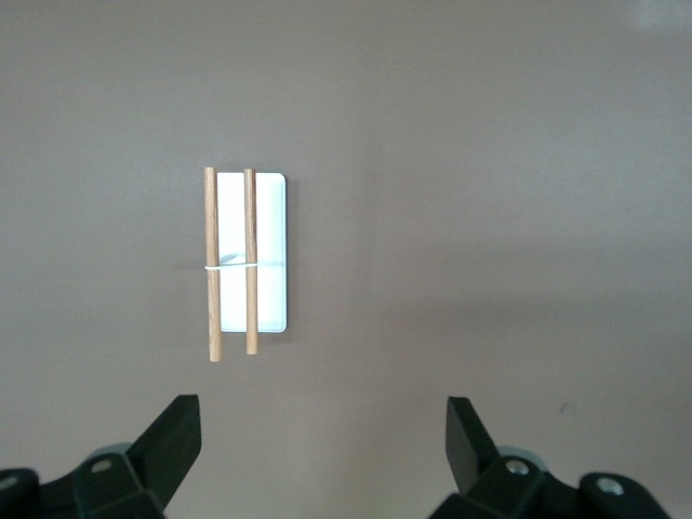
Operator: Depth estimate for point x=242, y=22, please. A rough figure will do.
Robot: 60 cm.
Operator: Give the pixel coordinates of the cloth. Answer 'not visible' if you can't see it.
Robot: not visible
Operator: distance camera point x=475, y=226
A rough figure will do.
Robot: 64 cm.
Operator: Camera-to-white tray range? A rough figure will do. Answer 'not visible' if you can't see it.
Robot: 62 cm.
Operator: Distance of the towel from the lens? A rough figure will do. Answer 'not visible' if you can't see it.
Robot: not visible
